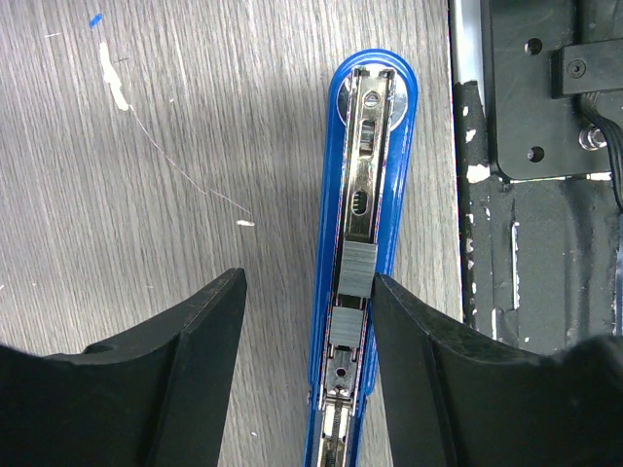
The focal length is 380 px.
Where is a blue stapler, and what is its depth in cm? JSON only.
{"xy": [373, 92], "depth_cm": 13.7}
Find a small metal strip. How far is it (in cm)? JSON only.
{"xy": [357, 265], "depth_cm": 14.5}
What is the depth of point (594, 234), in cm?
15.8
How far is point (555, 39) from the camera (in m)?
0.142
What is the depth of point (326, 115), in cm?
16.6
